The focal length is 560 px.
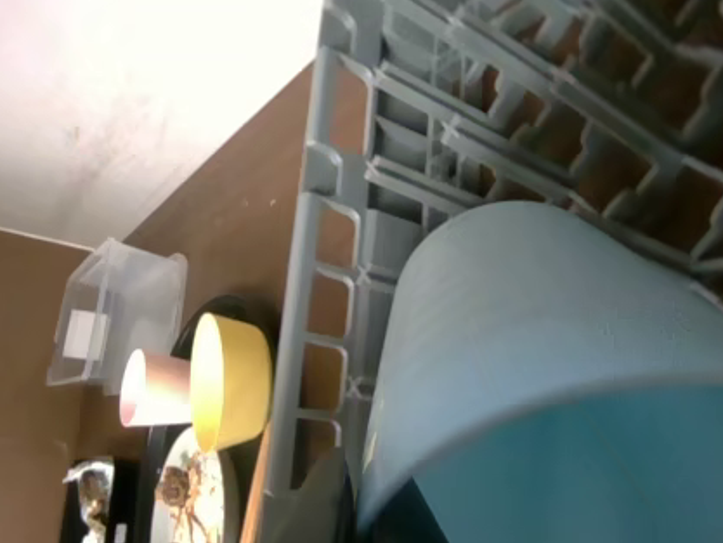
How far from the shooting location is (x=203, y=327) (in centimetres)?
50.9

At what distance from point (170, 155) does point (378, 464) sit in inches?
31.56

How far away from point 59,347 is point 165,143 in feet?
1.346

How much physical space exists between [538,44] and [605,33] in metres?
0.044

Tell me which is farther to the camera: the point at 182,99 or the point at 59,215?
the point at 59,215

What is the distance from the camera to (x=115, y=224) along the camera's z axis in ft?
3.522

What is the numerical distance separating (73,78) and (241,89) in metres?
0.197

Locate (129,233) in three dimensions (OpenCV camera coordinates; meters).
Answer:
(-0.463, -0.076, 1.112)

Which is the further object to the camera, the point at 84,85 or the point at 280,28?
the point at 84,85

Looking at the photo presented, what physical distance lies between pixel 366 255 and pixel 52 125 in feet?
2.028

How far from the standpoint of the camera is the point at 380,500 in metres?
0.073

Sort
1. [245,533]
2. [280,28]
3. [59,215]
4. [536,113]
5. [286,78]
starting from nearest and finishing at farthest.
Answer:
[536,113] → [245,533] → [280,28] → [286,78] → [59,215]

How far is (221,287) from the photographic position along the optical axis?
0.672 metres

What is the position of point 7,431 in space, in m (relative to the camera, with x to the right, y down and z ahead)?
(-0.684, 0.309, 1.069)

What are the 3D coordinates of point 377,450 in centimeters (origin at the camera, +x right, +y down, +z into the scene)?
(0.2, 2.7, 8.5)

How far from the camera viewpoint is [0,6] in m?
0.539

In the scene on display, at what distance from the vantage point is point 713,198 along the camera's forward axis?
233 mm

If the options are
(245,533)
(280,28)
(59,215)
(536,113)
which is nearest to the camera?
(536,113)

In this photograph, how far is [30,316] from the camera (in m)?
1.131

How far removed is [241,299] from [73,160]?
1.436ft

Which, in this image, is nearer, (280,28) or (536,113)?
(536,113)

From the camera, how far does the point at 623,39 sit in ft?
0.916

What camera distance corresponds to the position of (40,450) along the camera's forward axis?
1094 millimetres
